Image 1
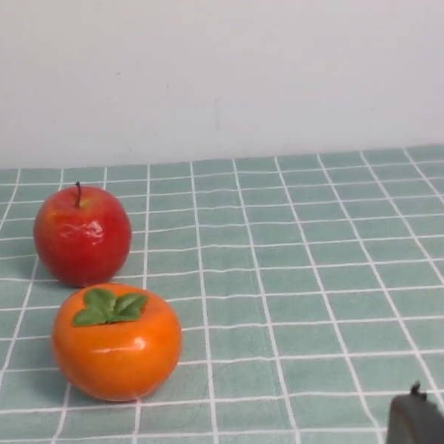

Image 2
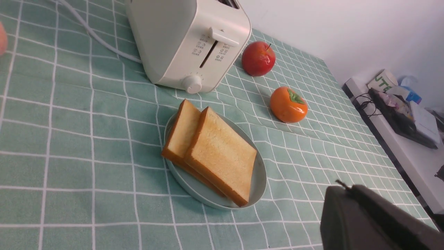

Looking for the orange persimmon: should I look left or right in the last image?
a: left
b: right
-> b
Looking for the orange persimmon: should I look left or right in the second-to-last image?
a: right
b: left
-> b
